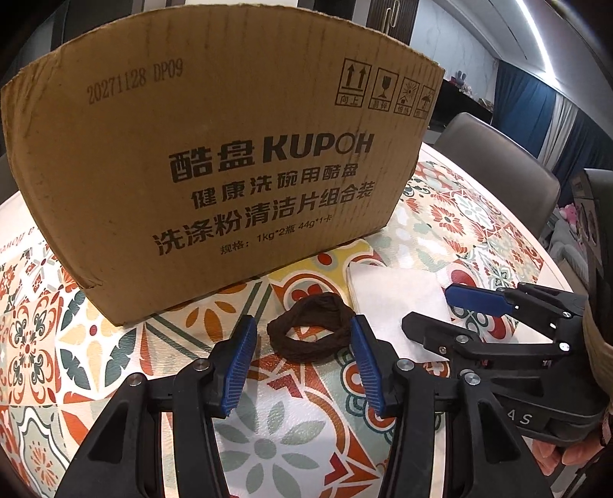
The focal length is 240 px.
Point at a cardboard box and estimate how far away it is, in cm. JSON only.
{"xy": [188, 151], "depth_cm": 7.1}
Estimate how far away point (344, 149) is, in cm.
10.9
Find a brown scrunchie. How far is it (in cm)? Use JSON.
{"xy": [324, 310], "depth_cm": 13.8}
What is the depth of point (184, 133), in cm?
6.5
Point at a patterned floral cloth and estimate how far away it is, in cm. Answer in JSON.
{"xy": [303, 433], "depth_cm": 9.7}
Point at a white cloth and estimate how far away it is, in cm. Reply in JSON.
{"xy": [384, 294], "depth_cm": 15.1}
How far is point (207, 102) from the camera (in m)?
0.061
